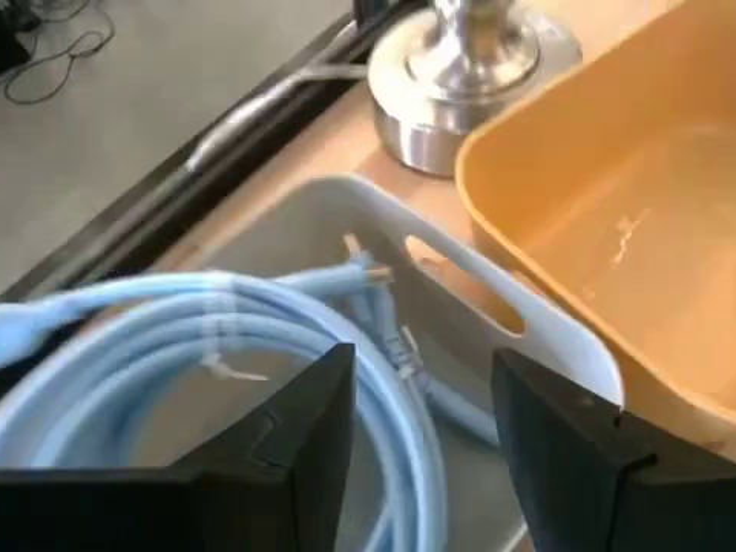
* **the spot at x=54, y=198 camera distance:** 1.734 m.
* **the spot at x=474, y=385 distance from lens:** 0.219 m.
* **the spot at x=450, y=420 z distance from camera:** 0.211 m.
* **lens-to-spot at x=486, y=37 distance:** 0.261 m.
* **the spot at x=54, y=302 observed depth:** 0.165 m.
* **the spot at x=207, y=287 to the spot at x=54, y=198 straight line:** 1.900 m.
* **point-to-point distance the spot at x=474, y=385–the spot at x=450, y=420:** 0.020 m.
